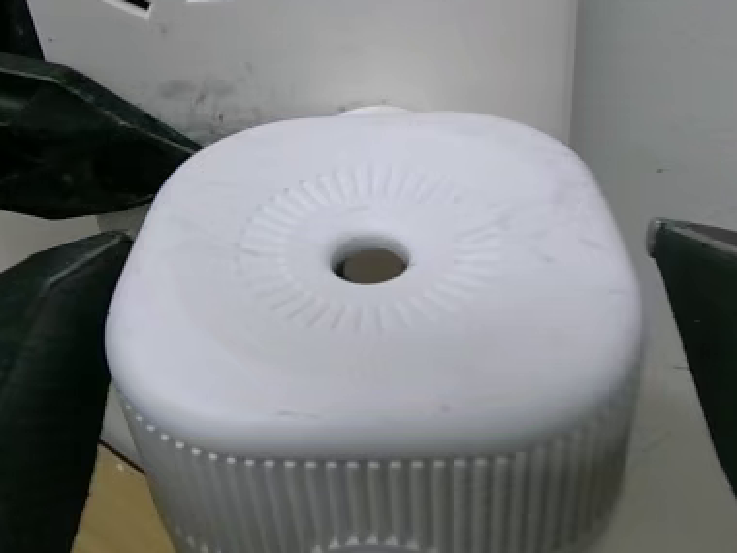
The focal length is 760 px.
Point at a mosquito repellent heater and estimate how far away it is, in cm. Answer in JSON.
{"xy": [369, 346], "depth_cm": 7.4}
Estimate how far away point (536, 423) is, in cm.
6.7
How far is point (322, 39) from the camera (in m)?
0.115
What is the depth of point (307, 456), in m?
0.067
